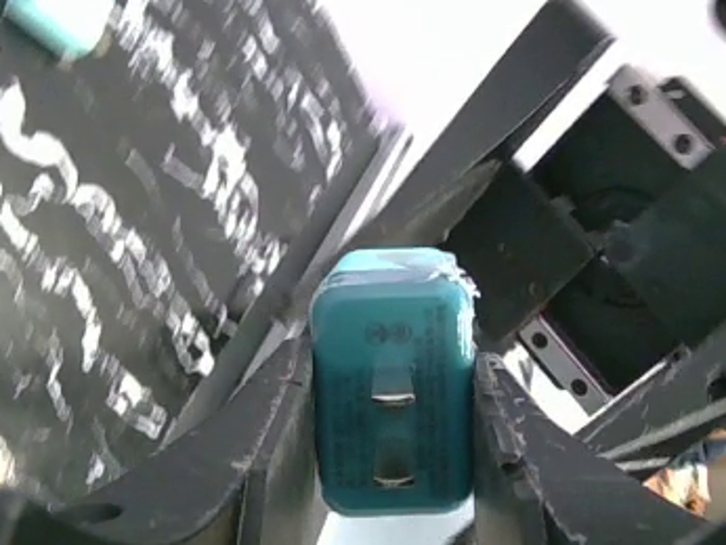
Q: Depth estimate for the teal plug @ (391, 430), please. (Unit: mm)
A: 130 mm.
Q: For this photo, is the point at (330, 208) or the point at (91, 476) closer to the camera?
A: The point at (91, 476).
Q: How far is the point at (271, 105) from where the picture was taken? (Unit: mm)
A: 656 mm.
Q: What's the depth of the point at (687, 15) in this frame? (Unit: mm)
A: 735 mm.
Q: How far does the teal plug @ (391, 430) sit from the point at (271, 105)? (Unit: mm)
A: 554 mm.
